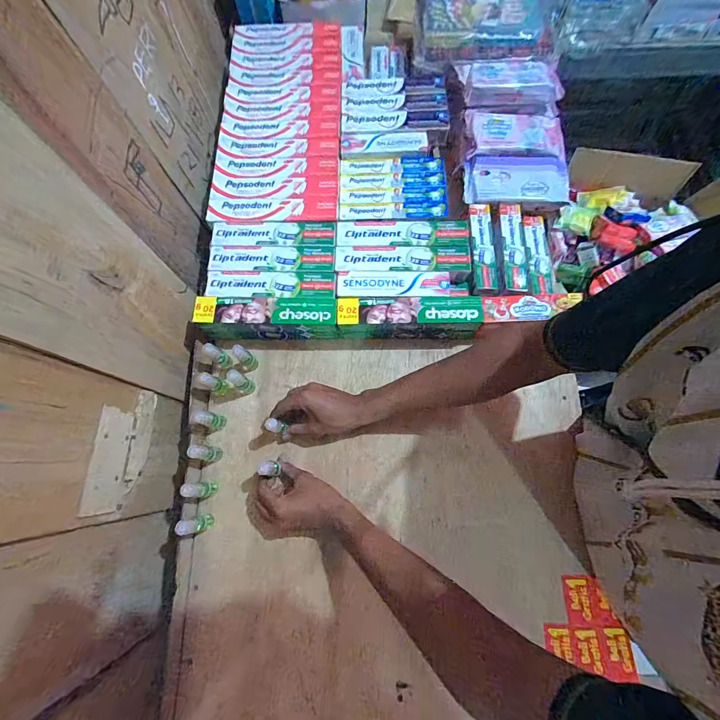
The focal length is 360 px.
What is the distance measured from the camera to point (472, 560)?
0.516 metres

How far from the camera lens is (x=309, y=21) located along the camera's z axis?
2.514ft

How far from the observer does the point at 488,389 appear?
0.469 metres

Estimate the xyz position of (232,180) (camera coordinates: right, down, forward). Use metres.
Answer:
(-0.225, -0.317, 0.632)

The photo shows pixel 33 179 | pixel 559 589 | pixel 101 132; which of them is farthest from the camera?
pixel 559 589

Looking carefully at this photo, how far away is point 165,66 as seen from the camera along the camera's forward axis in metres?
0.576

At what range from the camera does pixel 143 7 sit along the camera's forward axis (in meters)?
0.526

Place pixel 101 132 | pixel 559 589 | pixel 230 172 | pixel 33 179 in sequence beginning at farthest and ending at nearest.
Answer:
1. pixel 230 172
2. pixel 559 589
3. pixel 101 132
4. pixel 33 179

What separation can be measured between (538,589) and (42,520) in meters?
0.616

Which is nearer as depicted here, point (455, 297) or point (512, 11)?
point (455, 297)

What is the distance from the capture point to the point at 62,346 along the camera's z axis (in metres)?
0.380

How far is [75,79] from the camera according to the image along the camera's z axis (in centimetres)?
41.1

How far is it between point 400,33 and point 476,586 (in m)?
1.151

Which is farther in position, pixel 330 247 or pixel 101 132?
pixel 330 247

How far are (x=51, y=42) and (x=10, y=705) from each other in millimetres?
681

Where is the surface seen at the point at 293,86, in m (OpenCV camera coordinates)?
(-0.131, -0.542, 0.708)

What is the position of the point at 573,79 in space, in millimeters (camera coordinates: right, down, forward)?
(540, -711, 904)

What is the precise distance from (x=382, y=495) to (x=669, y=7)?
123.0 cm

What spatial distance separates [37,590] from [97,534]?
0.266 ft

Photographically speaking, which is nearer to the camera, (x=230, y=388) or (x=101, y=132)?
(x=101, y=132)

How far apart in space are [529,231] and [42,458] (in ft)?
2.523

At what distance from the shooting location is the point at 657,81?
0.943 m

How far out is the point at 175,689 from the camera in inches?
18.71
